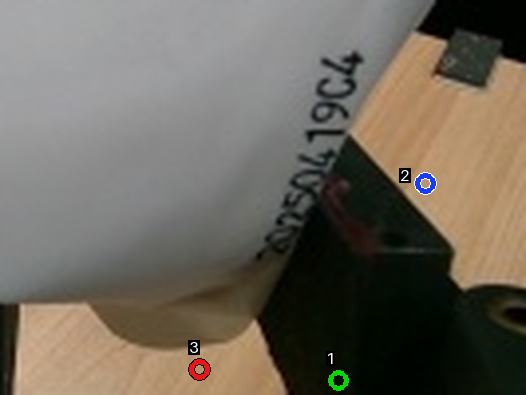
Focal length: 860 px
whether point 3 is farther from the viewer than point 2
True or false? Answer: false
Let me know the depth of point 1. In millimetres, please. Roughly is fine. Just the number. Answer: 81
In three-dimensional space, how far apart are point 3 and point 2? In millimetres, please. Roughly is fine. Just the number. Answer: 123
